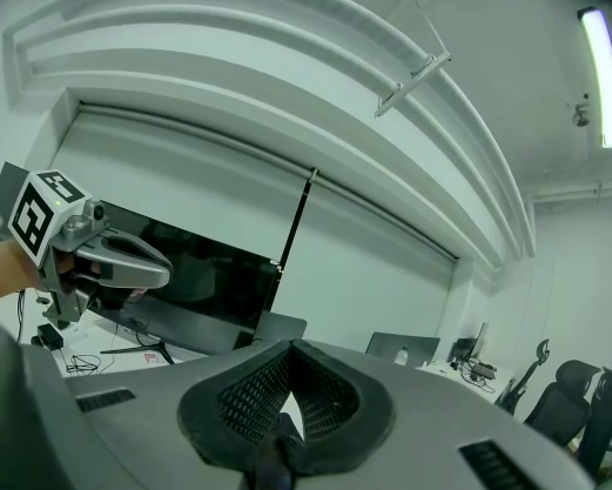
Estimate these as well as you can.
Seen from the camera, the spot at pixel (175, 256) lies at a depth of 44 cm.
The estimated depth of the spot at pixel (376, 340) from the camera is 87 cm.
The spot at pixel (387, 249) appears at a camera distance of 128 cm.
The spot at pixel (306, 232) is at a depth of 106 cm.
